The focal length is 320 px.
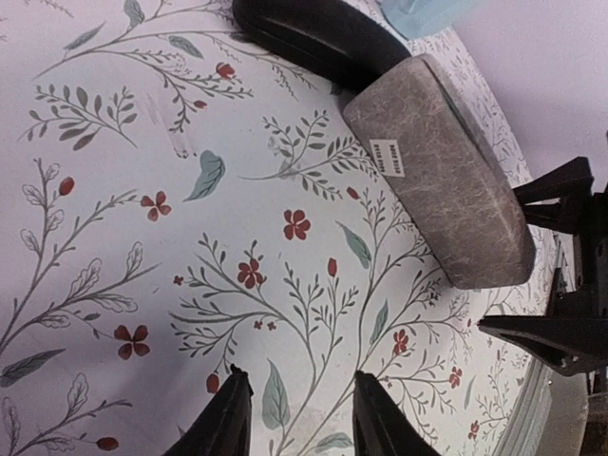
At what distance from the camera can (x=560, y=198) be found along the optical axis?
18.2 cm

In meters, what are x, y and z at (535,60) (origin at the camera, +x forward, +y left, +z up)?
(0.431, -0.426, 0.297)

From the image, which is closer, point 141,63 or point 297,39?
point 141,63

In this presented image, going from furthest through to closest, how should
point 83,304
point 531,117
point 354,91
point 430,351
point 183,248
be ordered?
point 531,117 → point 354,91 → point 430,351 → point 183,248 → point 83,304

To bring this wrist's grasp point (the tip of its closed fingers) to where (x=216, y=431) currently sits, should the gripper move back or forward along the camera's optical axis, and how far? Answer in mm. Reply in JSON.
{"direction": "back", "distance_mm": 32}

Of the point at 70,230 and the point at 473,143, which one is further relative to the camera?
the point at 473,143

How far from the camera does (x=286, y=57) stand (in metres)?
0.19

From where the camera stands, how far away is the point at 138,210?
0.388 ft

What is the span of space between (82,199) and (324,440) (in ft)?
0.50

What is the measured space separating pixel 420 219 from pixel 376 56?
11.4 centimetres

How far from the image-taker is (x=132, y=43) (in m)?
0.13

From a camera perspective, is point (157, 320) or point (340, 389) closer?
point (157, 320)

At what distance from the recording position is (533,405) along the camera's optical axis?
283 mm

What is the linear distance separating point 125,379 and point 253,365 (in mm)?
53

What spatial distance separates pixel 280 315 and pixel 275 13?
0.533 feet

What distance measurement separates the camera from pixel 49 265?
93 mm

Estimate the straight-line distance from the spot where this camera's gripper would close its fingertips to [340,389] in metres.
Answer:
0.07

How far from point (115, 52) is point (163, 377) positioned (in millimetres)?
149

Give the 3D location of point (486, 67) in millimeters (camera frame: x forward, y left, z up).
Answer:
(499, -354, 297)

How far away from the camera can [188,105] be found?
143mm

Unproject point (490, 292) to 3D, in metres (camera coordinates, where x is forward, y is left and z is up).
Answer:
(0.266, -0.179, -0.065)

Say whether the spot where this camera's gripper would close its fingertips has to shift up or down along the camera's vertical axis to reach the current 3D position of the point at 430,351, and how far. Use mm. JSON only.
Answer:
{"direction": "down", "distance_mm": 34}

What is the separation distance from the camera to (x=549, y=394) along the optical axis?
323 mm

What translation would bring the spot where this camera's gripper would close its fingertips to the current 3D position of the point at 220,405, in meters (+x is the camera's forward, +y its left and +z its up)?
(-0.021, 0.021, 0.005)

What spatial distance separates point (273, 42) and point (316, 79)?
0.04m

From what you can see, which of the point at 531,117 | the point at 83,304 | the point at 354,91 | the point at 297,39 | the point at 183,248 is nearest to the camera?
the point at 83,304

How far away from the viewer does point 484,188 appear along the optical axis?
0.17 meters
